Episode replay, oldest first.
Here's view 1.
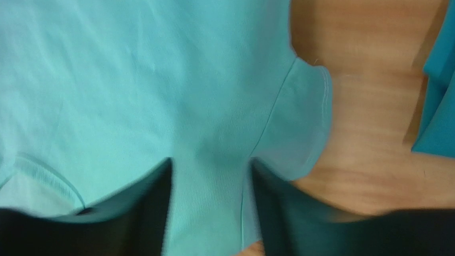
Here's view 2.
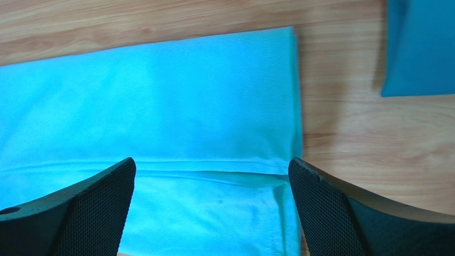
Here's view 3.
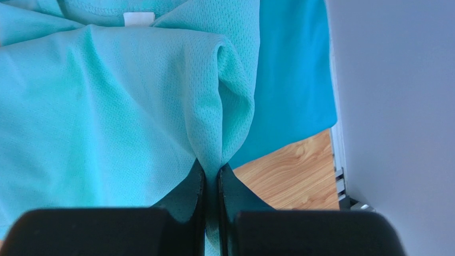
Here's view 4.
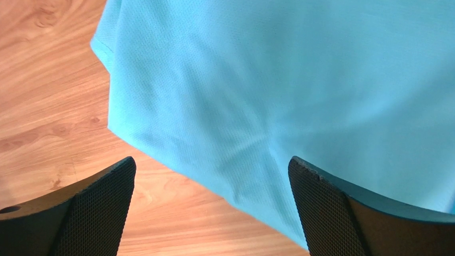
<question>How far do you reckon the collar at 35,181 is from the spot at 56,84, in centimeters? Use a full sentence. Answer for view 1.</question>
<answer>The direct distance between the collar at 35,181 and the spot at 56,84 works out to 15 cm.</answer>
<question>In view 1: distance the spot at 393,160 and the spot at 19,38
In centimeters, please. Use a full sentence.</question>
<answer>The actual distance between the spot at 393,160 and the spot at 19,38 is close to 47 cm.</answer>
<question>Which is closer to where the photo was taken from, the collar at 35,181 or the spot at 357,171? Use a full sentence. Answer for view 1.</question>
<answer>Of the collar at 35,181 and the spot at 357,171, nearest the camera position is the spot at 357,171.</answer>
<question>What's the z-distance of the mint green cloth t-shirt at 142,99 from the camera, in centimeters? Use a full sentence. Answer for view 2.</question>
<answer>The estimated depth of the mint green cloth t-shirt at 142,99 from the camera is 23 cm.</answer>
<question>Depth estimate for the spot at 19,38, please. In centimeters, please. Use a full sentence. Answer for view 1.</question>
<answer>In camera coordinates, the spot at 19,38 has a depth of 34 cm.</answer>
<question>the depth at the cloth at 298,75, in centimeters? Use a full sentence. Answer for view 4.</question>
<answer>By my estimate, the cloth at 298,75 is 19 cm from the camera.</answer>
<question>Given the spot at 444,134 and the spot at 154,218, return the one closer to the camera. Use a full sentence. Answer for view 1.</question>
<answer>Of the two, the spot at 444,134 and the spot at 154,218, the one nearest the camera is the spot at 154,218.</answer>
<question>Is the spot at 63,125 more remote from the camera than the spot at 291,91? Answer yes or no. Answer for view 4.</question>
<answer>Yes.</answer>
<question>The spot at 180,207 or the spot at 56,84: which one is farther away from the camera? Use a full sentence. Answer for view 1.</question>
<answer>For the spot at 180,207 versus the spot at 56,84, the deeper object is the spot at 56,84.</answer>
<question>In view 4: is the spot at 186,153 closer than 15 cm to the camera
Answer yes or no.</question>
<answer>No.</answer>
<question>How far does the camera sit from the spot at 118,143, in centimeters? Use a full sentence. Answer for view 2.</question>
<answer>The picture puts the spot at 118,143 at a depth of 25 cm.</answer>
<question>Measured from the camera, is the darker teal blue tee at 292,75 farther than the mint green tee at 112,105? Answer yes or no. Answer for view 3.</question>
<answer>Yes.</answer>
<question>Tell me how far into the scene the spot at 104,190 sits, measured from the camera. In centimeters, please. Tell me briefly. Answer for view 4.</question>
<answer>The depth of the spot at 104,190 is 10 cm.</answer>
